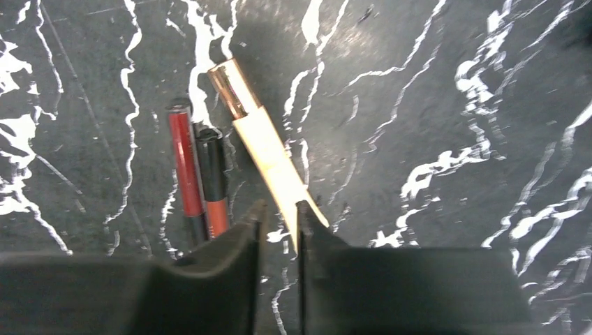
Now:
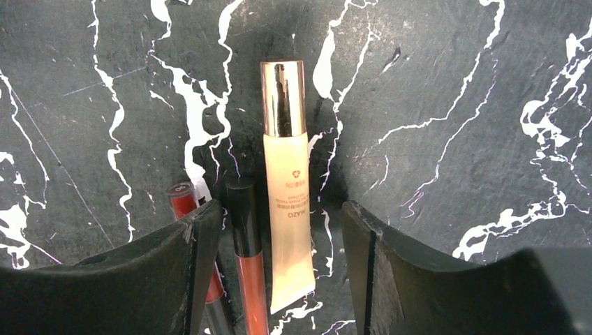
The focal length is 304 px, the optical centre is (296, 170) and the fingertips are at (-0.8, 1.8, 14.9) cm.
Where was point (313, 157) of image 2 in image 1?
[297, 93]
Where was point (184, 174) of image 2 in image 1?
[187, 98]
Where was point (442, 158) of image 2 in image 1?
[399, 102]
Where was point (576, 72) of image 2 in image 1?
[497, 41]
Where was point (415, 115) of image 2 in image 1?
[379, 64]
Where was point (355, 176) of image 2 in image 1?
[331, 112]
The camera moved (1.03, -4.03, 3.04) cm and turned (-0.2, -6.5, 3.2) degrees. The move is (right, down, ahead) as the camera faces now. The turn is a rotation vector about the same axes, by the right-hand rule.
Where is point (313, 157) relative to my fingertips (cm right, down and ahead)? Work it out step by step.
Match in image 1: (297, 93)
Lens distortion: small
Without the rotation = (297, 93) rotated by (0.2, 6.5, -3.2) degrees = (327, 90)
Shift in y = 90 - 157 = -67 px
Pixels from centre = 90 - 170 = -80 px
Depth = (focal length * move down - pixels from centre * move ahead) / shift = (304 * (-4.03) - (-80) * 3.04) / (-67) = (-1225.12 - (-243.2)) / (-67) = -981.92 / (-67) = 14.7 cm
Right of the camera = (x - centre x) * depth / focal length = (313 - 296) * 14.7 / 304 = 0.8 cm
Down from the camera = (y - centre y) * depth / focal length = (157 - 170) * 14.7 / 304 = -0.6 cm
Offset = (right, down, depth) - fingertips = (0.8, -0.6, 14.7) - (-0.8, 1.8, 14.9) = (1.6, -2.4, -0.2) cm
Between the fingers? no
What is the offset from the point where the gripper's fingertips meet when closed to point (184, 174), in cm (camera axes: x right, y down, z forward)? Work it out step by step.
Match in image 1: (187, 98)
Lens distortion: small
Without the rotation = (187, 98) rotated by (0.2, 6.5, -3.2) degrees = (221, 104)
Shift in y = 104 - 174 = -70 px
Pixels from centre = 104 - 170 = -66 px
Depth = (focal length * move down - pixels from centre * move ahead) / shift = (304 * (-4.03) - (-66) * 3.04) / (-70) = (-1225.12 - (-200.64)) / (-70) = -1024.48 / (-70) = 14.6 cm
Right of the camera = (x - centre x) * depth / focal length = (184 - 296) * 14.6 / 304 = -5.4 cm
Down from the camera = (y - centre y) * depth / focal length = (174 - 170) * 14.6 / 304 = 0.2 cm
Offset = (right, down, depth) - fingertips = (-5.4, 0.2, 14.6) - (-0.8, 1.8, 14.9) = (-4.6, -1.6, -0.3) cm
Between the fingers? maybe
